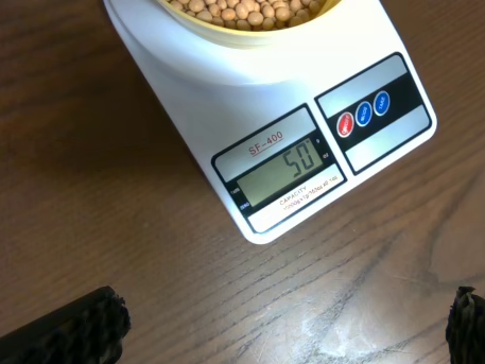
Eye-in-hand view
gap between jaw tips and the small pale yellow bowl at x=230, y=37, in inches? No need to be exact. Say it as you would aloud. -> five inches
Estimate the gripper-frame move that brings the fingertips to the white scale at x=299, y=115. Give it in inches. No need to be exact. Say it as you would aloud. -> right: zero inches / up: one inch / forward: five inches
